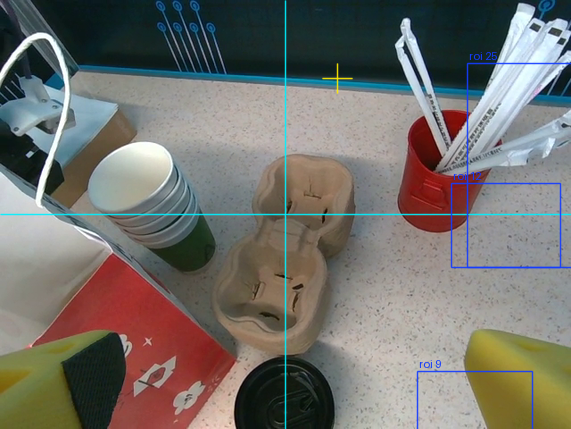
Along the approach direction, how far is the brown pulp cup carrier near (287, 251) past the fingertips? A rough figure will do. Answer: 233 mm along the approach axis.
